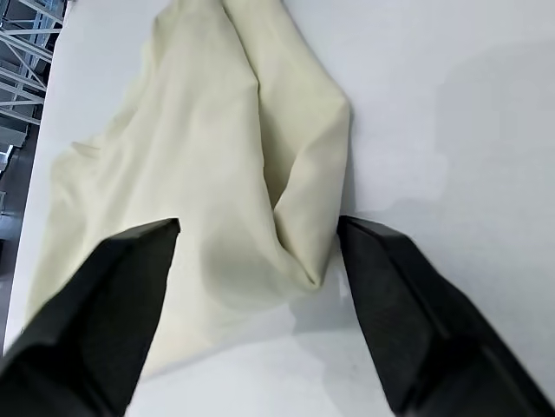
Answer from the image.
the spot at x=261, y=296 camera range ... 0.10 metres
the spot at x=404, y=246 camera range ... 0.07 metres
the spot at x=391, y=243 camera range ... 0.07 metres
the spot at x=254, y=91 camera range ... 0.12 metres
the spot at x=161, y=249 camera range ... 0.09 metres
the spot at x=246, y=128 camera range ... 0.12 metres
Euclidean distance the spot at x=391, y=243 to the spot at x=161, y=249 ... 0.07 metres
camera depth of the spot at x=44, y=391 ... 0.05 metres
